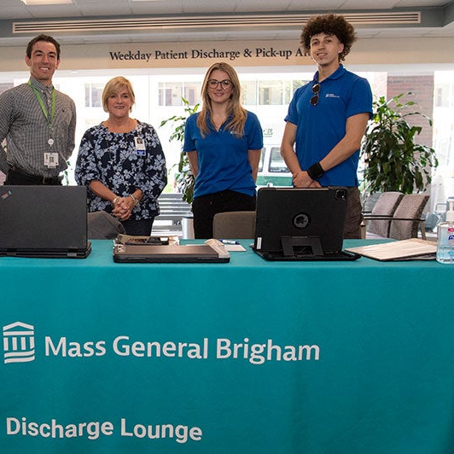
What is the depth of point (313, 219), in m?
1.650
